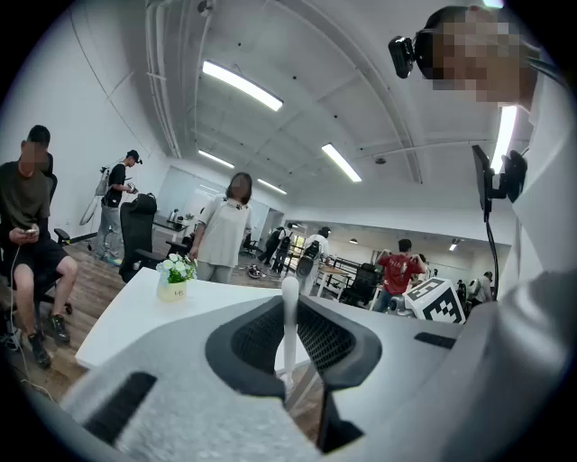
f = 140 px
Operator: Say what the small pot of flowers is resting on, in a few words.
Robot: On the white table
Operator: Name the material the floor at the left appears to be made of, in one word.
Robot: Wood
Operator: Distance of pixel (343, 298) from the lens?
Robot: Approximately 3.23 metres
Operator: What depth does the camera see the spot at (290, 323) at?
Robot: Approximately 0.09 metres
Operator: How far does pixel (262, 146) lie from the point of view of this shot?
Robot: Approximately 4.16 metres
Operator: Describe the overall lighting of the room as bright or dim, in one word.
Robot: Bright
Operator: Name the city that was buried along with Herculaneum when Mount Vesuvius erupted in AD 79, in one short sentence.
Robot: The city was Pompeii.
